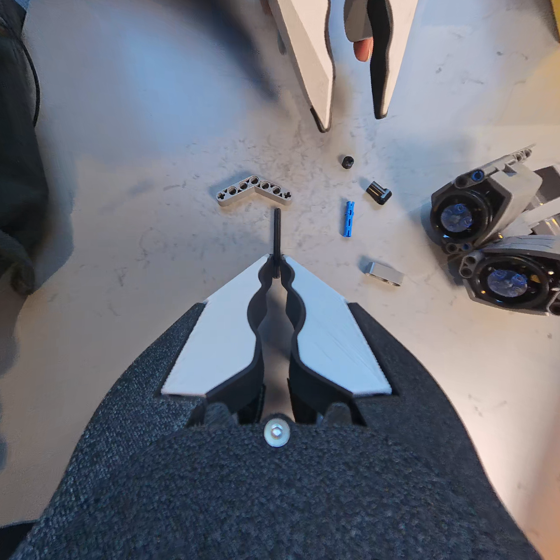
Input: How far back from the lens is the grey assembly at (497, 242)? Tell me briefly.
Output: Measured from the camera, the grey assembly at (497, 242) is 13.6 cm away.
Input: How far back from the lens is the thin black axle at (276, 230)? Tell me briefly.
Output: Measured from the camera, the thin black axle at (276, 230) is 15.5 cm away.
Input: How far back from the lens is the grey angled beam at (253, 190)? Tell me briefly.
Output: Measured from the camera, the grey angled beam at (253, 190) is 16.0 cm away.
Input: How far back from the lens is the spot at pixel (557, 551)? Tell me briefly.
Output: Measured from the camera, the spot at pixel (557, 551) is 13.3 cm away.
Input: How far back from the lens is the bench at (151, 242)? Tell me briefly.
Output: Measured from the camera, the bench at (151, 242) is 15.6 cm away.
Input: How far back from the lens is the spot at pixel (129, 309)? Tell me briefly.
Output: Measured from the camera, the spot at pixel (129, 309) is 15.0 cm away.
